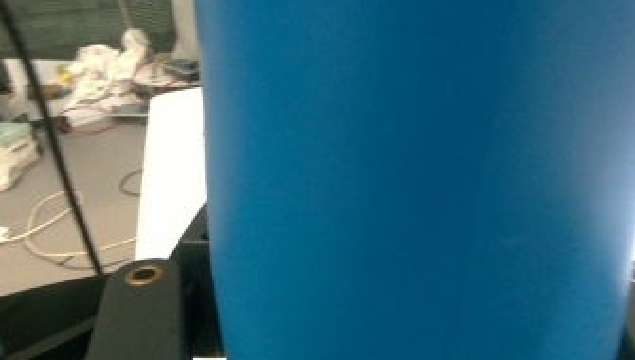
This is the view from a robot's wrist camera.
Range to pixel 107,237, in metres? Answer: 1.82 m
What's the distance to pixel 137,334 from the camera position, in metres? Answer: 0.07 m
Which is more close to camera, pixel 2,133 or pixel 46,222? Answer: pixel 46,222
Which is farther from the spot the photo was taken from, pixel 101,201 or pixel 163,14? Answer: pixel 163,14
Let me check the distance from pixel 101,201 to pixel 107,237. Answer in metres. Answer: 0.37 m
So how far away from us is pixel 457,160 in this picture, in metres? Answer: 0.05 m
